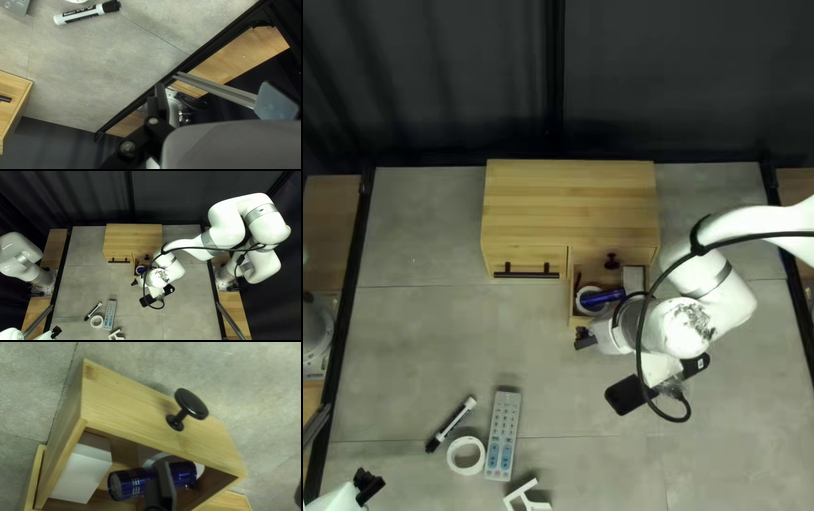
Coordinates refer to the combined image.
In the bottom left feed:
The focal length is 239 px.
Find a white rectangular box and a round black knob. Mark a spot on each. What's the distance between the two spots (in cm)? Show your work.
White rectangular box: pixel (82, 469), depth ≈ 20.8 cm
Round black knob: pixel (190, 404), depth ≈ 17.2 cm
Offset in the image plane ≈ 9.9 cm
Depth offset = 20.8 - 17.2 = 3.6 cm
Straight-line distance = √(offset in the image plane² + depth offset²) = √(9.9² + 3.6²) = 10.5 cm
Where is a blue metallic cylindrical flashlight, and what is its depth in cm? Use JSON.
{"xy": [126, 484], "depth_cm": 19.7}
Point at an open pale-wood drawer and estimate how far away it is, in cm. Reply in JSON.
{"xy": [124, 403], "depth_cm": 17.3}
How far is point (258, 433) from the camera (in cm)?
28.2
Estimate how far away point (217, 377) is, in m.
0.216
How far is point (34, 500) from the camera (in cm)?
22.2
